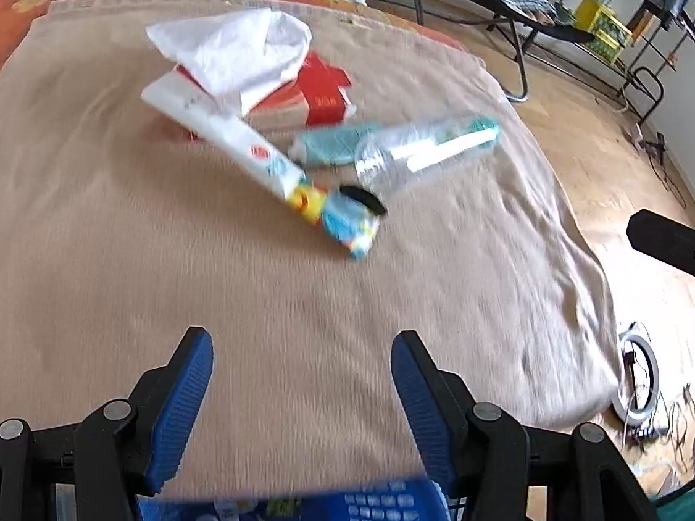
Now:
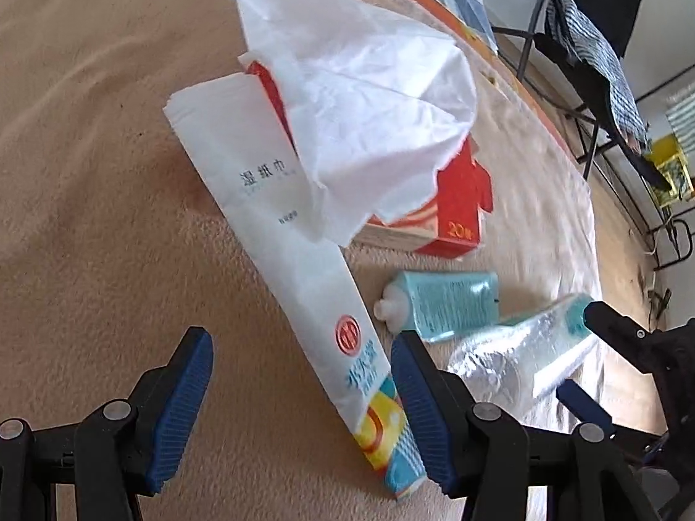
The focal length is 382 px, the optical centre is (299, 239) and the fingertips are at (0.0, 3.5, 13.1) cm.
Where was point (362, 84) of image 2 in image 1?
[223, 50]
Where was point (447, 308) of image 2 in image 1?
[340, 144]
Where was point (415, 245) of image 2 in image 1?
[301, 119]
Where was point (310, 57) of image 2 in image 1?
[194, 49]
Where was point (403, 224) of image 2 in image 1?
[272, 102]
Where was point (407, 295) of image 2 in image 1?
[303, 142]
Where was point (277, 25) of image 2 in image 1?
[176, 44]
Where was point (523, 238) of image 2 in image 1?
[405, 101]
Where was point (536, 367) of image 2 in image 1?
[409, 152]
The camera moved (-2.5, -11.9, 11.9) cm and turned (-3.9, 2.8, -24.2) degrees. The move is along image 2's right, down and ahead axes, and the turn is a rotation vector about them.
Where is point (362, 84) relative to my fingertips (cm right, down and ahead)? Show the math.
Same point in image 1: (223, 50)
Lens distortion: too large to triangulate
Depth ≈ 12.9 cm
Right of the camera ≈ 2.3 cm
Down from the camera ≈ -5.6 cm
Offset = (right, down, depth) - fingertips = (2.3, -5.6, 12.9) - (0.0, 3.5, 13.1) = (2.3, -9.1, -0.2) cm
Between the fingers? no
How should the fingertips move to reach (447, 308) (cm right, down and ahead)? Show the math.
Same point in image 1: (340, 144)
Lens distortion: small
Without the rotation = (340, 144) rotated by (3.9, -2.8, 24.2) degrees = (363, 139)
Parallax in y = 139 - 308 = -169 px
Pixels from centre = 139 - 239 = -100 px
Depth = (focal length × move down - pixels from centre × move ahead) / parallax = (382 × (-11.9) - (-100) × 11.9) / (-169) = (-4545.8 - (-1190)) / (-169) = -3355.8 / (-169) = 19.9 cm
Right of the camera ≈ 8.3 cm
Down from the camera ≈ 3.8 cm
Offset = (right, down, depth) - fingertips = (8.3, 3.8, 19.9) - (0.0, 3.5, 13.1) = (8.3, 0.3, 6.8) cm
Between the fingers? no
